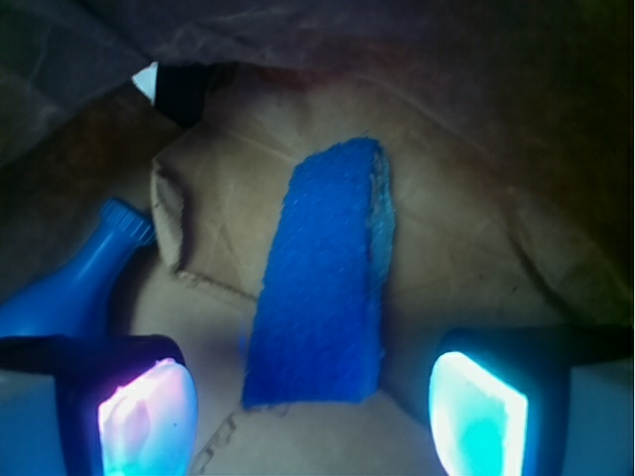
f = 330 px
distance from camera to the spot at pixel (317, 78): 0.103 m
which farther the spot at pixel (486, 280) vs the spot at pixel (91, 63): the spot at pixel (486, 280)
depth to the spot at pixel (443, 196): 0.105 m
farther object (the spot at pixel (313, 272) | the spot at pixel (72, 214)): the spot at pixel (72, 214)
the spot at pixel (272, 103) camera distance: 0.108 m
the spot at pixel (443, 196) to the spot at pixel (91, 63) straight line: 0.101 m
